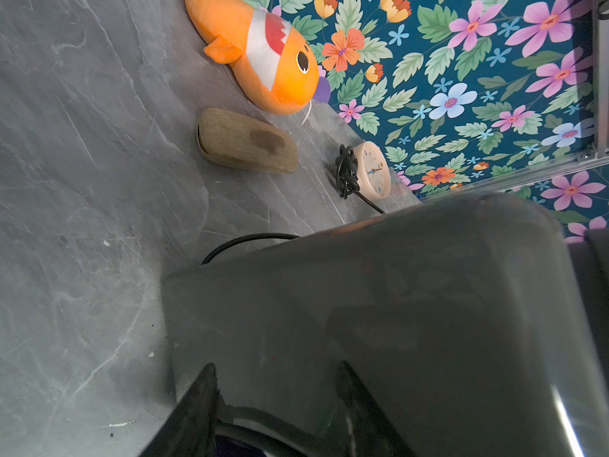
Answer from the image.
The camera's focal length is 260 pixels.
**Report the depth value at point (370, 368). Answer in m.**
About 0.09m from the camera.

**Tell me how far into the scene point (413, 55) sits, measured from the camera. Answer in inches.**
That's 20in.

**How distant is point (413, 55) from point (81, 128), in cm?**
About 54cm apart.

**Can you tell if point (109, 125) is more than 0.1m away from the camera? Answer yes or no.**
Yes.

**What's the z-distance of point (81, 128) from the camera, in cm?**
Somewhere near 22cm.

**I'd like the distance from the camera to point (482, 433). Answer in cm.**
It's about 7cm away.

